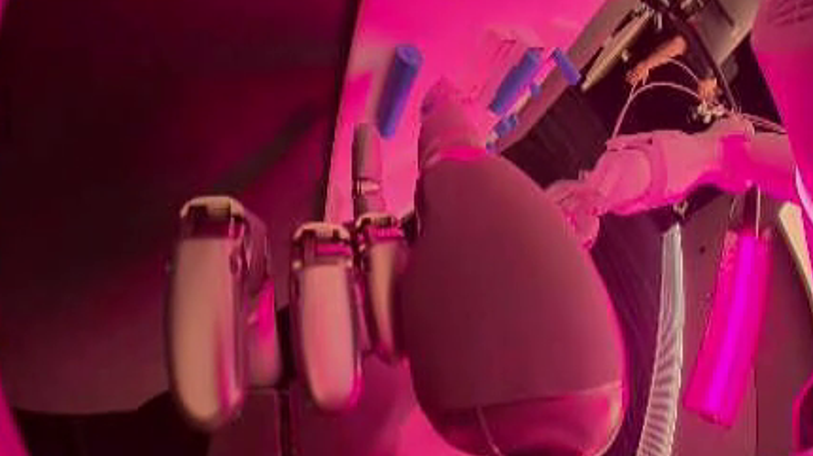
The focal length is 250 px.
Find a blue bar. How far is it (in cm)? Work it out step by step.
Location: (520, 74)
Endpoints: (492, 111), (540, 49)
Size in the image = √((540 - 492)² + (111 - 49)²) = 78 px
Real size ≈ 6.4 cm
Distance = focal length · real size / size in the image = 250 · 6.4 / 78 = 20.5 cm
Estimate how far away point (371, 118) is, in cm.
15.3
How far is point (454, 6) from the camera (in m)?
0.127
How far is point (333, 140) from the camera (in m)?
0.150
